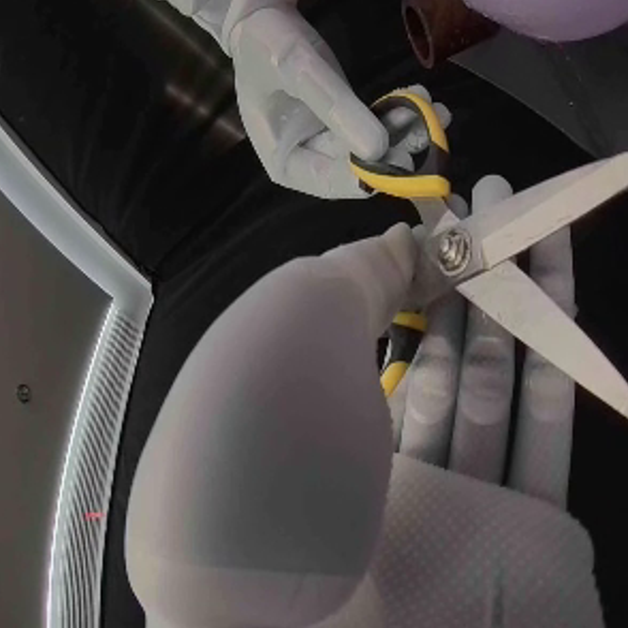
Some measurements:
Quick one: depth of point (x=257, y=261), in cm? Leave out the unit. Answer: 106.6
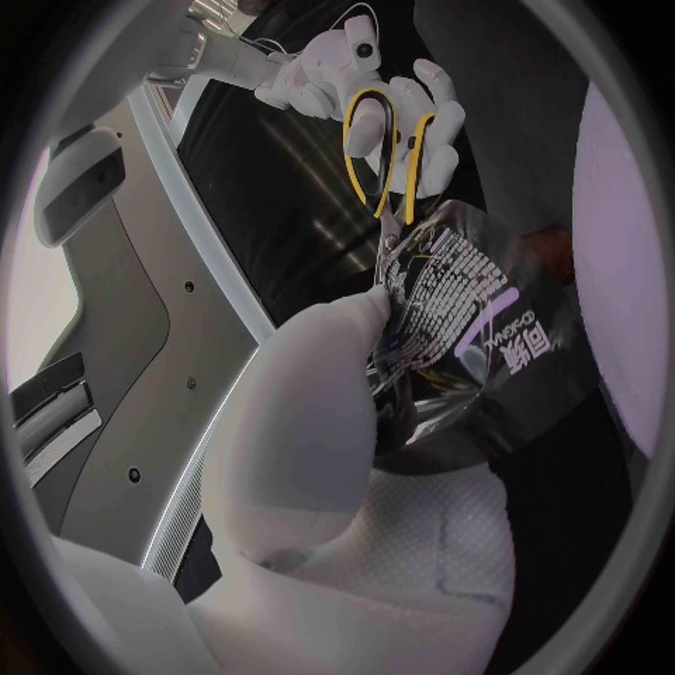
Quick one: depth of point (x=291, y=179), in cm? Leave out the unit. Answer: 97.8
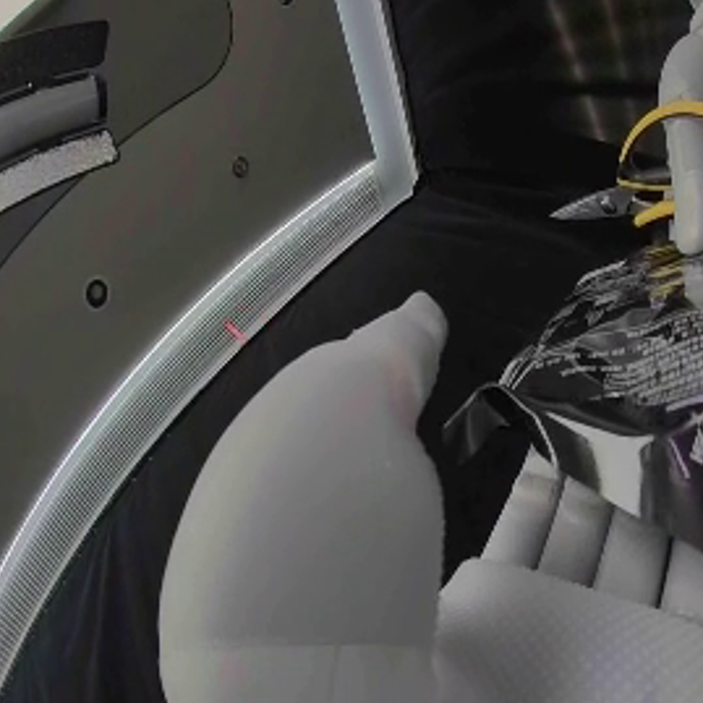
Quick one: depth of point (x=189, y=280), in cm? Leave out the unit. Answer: 126.8
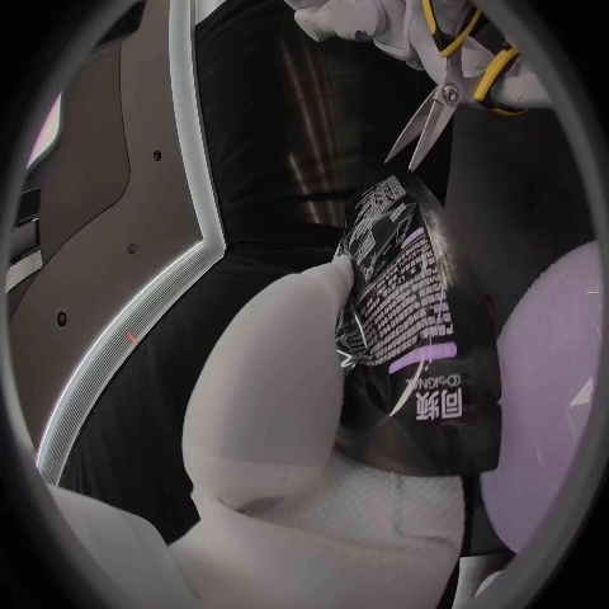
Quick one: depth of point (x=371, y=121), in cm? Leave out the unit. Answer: 68.7
